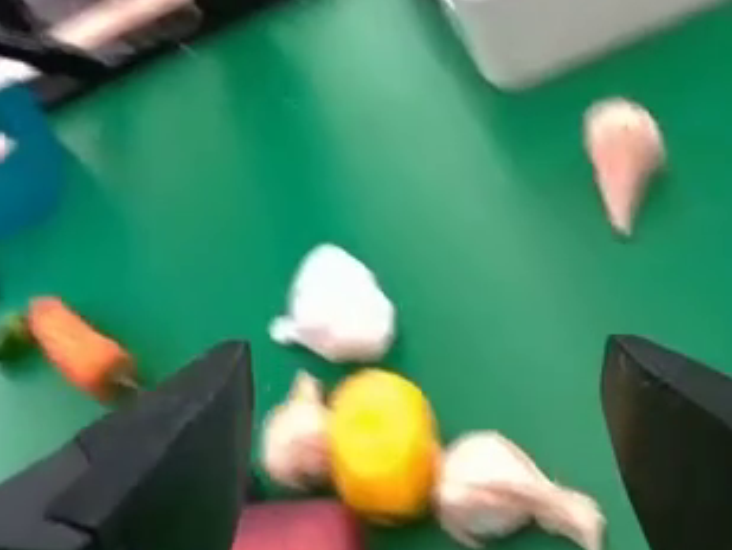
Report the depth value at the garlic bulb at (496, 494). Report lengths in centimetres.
30.3
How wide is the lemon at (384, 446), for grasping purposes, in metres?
0.047
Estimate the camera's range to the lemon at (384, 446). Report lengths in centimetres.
32.7
